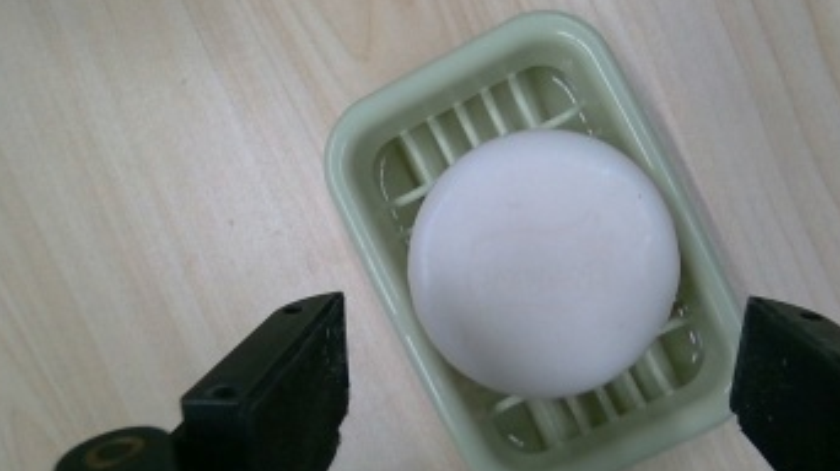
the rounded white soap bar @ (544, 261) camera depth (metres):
0.121
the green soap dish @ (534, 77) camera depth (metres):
0.157
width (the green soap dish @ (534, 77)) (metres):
0.084
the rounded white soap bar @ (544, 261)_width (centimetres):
6.2
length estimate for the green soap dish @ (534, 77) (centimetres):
12.0
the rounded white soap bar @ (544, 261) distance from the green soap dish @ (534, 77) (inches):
2.6
